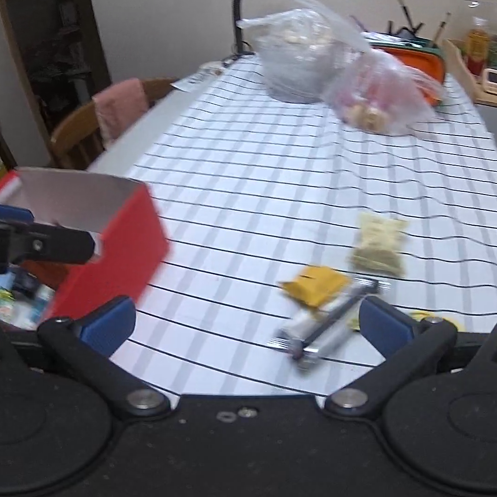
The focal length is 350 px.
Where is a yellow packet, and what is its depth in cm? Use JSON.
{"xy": [315, 283], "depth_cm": 34.7}
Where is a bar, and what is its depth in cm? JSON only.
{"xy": [323, 327], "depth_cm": 31.1}
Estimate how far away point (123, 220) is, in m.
0.342
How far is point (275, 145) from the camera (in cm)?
61.4
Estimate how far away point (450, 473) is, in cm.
3.3
